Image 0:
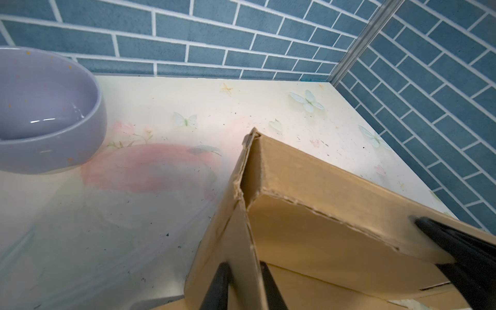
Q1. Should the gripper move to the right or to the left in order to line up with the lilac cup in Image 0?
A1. left

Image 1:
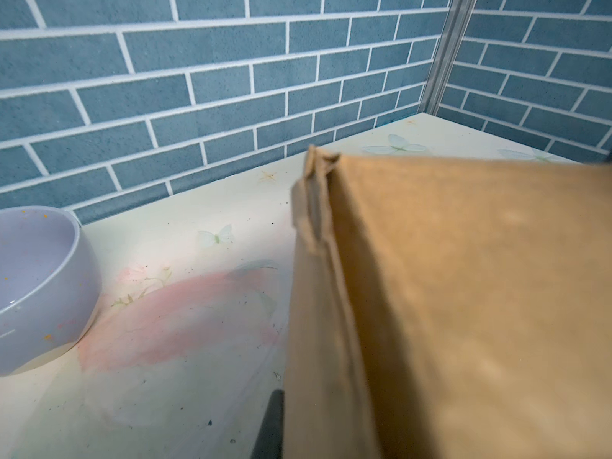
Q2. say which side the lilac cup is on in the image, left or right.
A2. left

